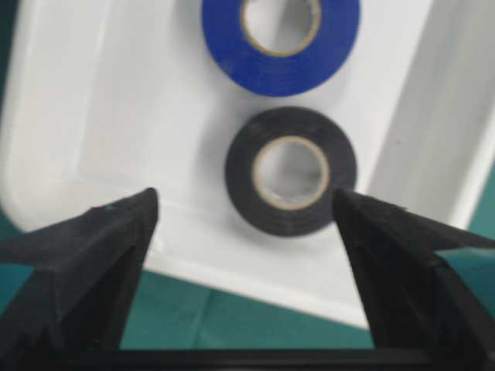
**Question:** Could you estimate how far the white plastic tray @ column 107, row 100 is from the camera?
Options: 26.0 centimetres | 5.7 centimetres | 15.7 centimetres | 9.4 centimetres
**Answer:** 26.0 centimetres

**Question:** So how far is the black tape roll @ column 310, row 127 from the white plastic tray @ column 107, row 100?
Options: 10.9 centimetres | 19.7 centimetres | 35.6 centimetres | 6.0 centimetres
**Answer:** 10.9 centimetres

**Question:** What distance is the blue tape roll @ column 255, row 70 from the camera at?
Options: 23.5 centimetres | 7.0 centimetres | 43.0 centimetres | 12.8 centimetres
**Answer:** 23.5 centimetres

